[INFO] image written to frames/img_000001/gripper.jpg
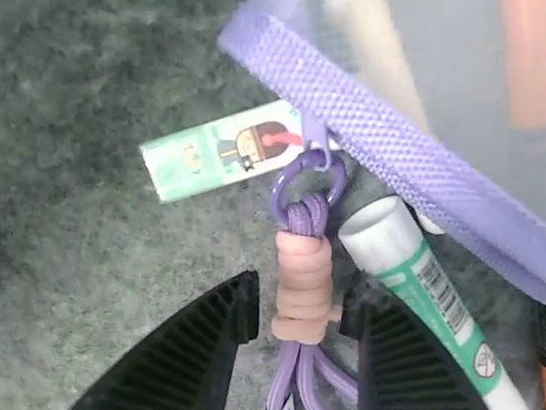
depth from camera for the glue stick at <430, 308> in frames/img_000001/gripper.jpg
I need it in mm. 117 mm
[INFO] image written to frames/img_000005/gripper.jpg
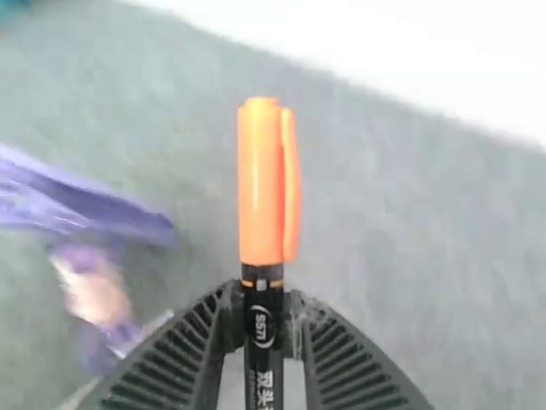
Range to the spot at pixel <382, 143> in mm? 429 mm
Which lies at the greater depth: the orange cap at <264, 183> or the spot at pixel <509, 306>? The spot at pixel <509, 306>
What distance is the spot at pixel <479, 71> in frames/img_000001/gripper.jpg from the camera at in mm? 123 mm
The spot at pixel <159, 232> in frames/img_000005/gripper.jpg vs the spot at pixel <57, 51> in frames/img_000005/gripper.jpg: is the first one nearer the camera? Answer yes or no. Yes
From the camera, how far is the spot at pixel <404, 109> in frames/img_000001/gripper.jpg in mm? 125 mm
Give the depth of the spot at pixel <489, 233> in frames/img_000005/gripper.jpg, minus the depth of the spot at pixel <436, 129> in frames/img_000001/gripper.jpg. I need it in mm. 248 mm
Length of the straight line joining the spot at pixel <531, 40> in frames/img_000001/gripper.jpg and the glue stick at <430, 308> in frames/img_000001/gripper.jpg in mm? 78 mm
